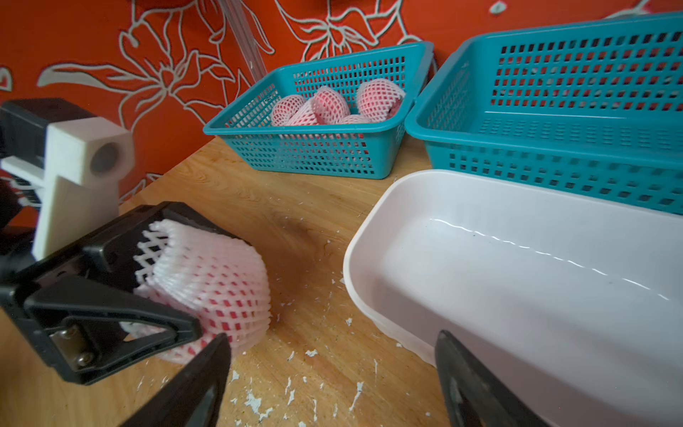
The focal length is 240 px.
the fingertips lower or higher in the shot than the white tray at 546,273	Lower
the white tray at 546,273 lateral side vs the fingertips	Right
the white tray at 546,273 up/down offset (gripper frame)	Down by 6 cm
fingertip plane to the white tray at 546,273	11 cm
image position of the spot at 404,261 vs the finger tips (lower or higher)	Higher
